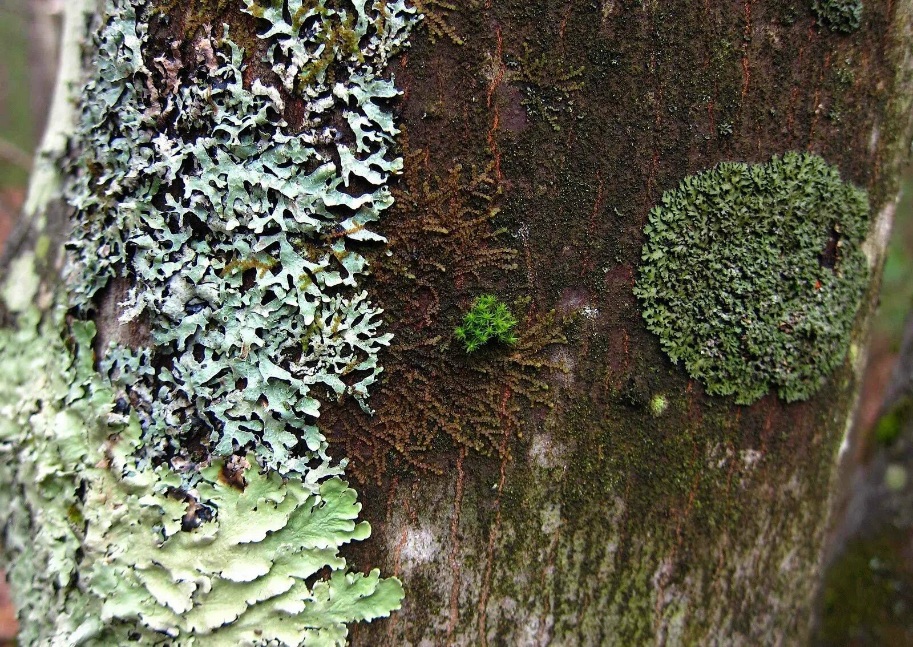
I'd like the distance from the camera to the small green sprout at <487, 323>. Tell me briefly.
The small green sprout at <487, 323> lies at roughly 140 mm from the camera.
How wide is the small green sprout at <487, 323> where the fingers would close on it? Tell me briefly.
The small green sprout at <487, 323> is roughly 13 mm across.
